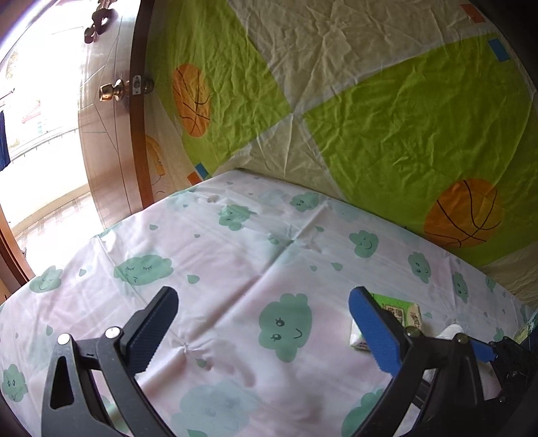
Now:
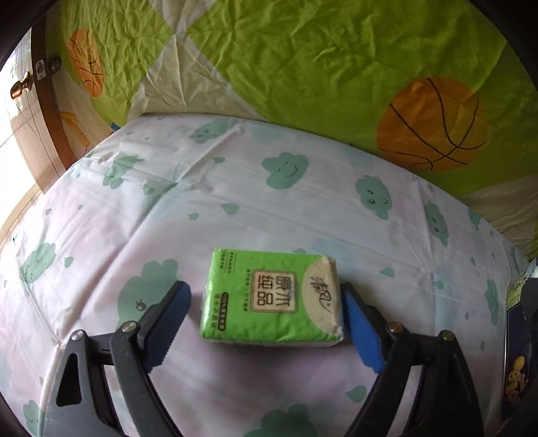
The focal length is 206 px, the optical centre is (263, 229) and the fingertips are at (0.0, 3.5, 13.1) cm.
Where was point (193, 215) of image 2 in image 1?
[313, 267]
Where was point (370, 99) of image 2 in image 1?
[424, 196]
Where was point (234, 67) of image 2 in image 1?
[336, 157]
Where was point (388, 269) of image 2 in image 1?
[428, 313]
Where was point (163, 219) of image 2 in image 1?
[291, 265]
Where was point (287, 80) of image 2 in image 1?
[372, 175]
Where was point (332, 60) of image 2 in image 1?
[405, 166]
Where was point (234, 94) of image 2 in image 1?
[330, 177]
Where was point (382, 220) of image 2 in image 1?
[424, 283]
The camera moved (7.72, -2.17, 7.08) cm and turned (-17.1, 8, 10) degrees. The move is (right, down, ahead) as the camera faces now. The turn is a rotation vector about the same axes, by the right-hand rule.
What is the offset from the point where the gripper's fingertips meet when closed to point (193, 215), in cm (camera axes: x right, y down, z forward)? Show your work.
Same point in image 1: (313, 267)
Lens distortion: small
Corrected for the turn = (313, 267) rotated by (17.1, -8, -10) degrees = (283, 199)
Shift in x = 283 - 193 = 90 px
Pixels from centre = 283 - 263 = 20 px
Depth = (focal length · move right - pixels from centre · move ahead) / shift = (206 · 7.72 - 20 · 7.08) / 90 = (1590.32 - 141.6) / 90 = 1448.72 / 90 = 16.1 cm
Right of the camera ≈ -5.6 cm
Down from the camera ≈ -1.2 cm
Offset = (right, down, depth) - fingertips = (-5.6, -1.2, 16.1) - (0.0, 3.5, 13.1) = (-5.6, -4.7, 3.0) cm
Between the fingers? no
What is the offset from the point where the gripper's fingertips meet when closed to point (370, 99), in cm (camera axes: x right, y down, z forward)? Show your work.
Same point in image 1: (424, 196)
Lens distortion: too large to triangulate
Depth ≈ 15.9 cm
Right of the camera ≈ 11.1 cm
Down from the camera ≈ -13.5 cm
Offset = (right, down, depth) - fingertips = (11.1, -13.5, 15.9) - (0.0, 3.5, 13.1) = (11.1, -17.0, 2.8) cm
Between the fingers? no
